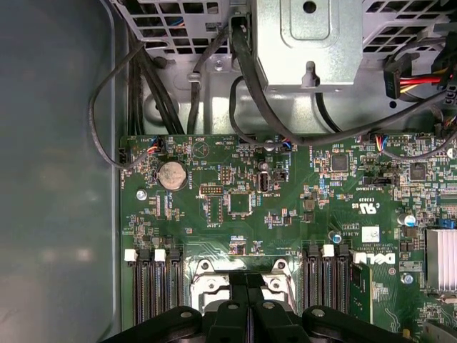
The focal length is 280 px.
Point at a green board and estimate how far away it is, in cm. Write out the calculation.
Position in the image: (227, 223)
Endpoints: (121, 198), (425, 243)
Size in the image = √((425 − 121)² + (243 − 198)²) = 307 px
True size ≈ 22.8 cm
Distance = focal length × true size ÷ size in the image = 280 × 22.8 ÷ 307 = 20.8 cm
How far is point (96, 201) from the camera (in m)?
0.179
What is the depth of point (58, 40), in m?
0.141
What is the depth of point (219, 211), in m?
0.208
